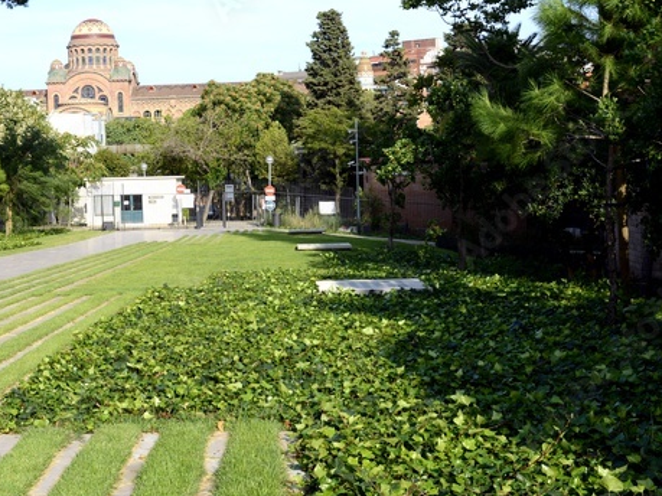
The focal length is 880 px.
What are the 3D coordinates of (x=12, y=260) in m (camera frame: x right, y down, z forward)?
(-9.52, 0.40, 25.43)

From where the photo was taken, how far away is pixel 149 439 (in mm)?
7105

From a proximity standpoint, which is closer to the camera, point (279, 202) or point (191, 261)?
point (191, 261)

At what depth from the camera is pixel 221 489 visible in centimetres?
590

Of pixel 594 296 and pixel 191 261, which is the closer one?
pixel 594 296

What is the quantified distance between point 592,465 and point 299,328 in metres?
5.90

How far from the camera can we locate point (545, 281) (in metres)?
17.7

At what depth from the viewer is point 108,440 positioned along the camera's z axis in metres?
6.95

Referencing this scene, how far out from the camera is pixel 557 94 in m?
10.5

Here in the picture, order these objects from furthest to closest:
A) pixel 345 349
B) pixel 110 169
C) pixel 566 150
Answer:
pixel 110 169 > pixel 566 150 > pixel 345 349

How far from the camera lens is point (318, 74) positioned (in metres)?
62.1

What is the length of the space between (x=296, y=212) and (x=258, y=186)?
42.2ft

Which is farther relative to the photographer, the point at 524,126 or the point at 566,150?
the point at 566,150

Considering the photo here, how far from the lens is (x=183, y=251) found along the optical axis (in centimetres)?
2856

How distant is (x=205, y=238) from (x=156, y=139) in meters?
37.0

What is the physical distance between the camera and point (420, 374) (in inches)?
347

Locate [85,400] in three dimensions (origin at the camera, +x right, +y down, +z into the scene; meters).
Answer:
(-2.25, 1.39, 7.98)

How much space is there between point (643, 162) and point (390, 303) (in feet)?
14.6

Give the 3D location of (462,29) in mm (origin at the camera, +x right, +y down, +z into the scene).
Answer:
(2768, -4701, 19142)

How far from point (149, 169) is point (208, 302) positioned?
52.8m

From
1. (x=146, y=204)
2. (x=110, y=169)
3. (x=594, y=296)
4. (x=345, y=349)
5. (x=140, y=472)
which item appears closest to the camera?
(x=140, y=472)

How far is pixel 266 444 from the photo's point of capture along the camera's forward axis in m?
6.92

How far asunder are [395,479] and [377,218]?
32.4 metres
